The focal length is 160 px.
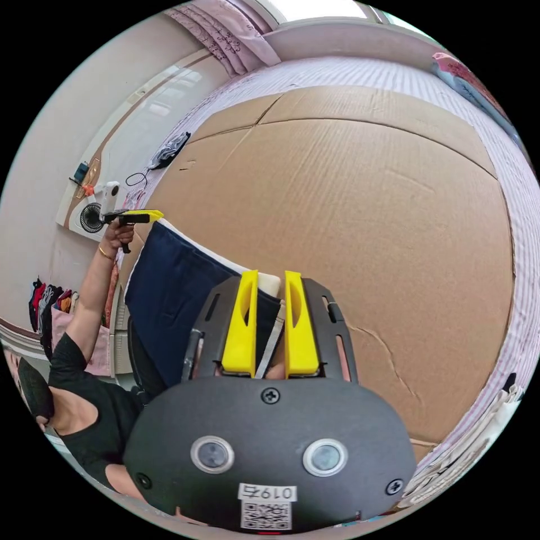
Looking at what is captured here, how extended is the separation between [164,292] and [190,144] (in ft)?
3.053

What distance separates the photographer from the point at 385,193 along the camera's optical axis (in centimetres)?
22.1

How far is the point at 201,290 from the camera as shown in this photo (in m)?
0.328

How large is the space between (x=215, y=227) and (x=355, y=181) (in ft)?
1.138

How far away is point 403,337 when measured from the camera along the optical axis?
0.171 metres

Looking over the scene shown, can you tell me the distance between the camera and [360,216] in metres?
0.238

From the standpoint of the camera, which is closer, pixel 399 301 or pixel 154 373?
pixel 399 301

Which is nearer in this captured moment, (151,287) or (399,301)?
(399,301)

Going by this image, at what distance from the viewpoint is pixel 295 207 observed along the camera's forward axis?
30.1cm

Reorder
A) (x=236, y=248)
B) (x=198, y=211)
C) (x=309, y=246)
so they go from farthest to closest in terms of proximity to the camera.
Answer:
(x=198, y=211) → (x=236, y=248) → (x=309, y=246)

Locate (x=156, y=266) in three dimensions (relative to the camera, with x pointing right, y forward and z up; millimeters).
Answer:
(-386, 469, 26)

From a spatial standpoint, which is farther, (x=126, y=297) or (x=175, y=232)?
(x=126, y=297)

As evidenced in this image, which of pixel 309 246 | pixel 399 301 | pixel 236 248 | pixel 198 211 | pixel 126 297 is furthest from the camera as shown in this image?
pixel 126 297

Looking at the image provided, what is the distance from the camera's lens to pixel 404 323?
0.575ft

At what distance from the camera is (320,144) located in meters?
0.309

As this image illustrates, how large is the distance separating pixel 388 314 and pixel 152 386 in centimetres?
95.7

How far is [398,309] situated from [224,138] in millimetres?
832

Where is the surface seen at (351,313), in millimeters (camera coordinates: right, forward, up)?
(125, 216, -60)

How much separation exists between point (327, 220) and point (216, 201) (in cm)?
32.3

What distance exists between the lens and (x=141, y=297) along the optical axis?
0.507 meters

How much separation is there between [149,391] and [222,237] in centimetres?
85.1

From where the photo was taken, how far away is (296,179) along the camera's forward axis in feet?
1.035

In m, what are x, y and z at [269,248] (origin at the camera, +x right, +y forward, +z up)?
(0.003, 0.306, 0.048)
